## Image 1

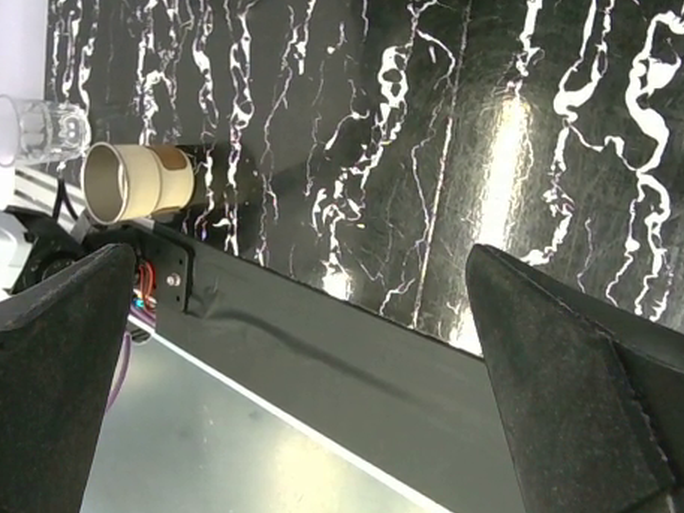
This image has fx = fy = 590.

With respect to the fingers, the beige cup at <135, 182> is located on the left.
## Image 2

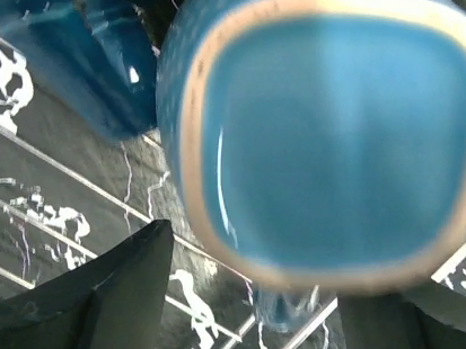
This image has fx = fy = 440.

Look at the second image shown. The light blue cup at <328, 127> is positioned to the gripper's right.
